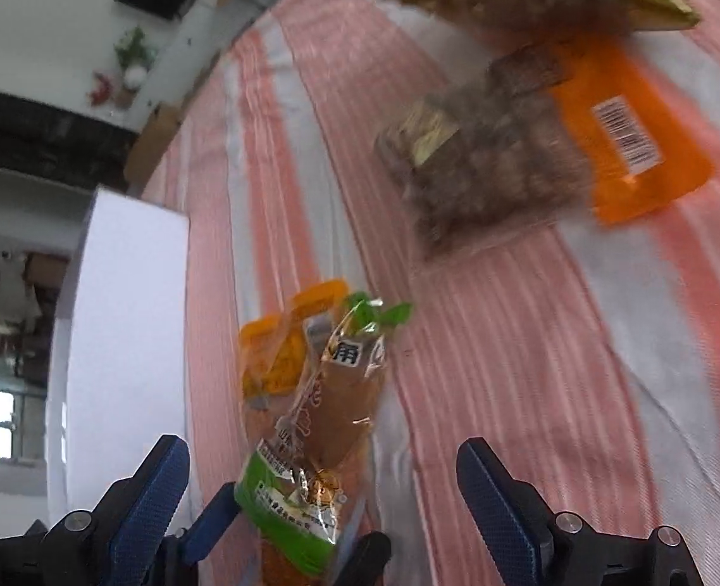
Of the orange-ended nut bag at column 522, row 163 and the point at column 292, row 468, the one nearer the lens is the orange-ended nut bag at column 522, row 163.
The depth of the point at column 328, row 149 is 22.0 cm.
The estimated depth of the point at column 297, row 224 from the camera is 22.5 cm.
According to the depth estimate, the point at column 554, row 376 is 11.1 cm from the camera.
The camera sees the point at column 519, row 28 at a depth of 11.6 cm.
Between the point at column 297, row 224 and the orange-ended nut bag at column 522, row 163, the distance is 13.4 cm.
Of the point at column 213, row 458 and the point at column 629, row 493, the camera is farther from the point at column 213, row 458.
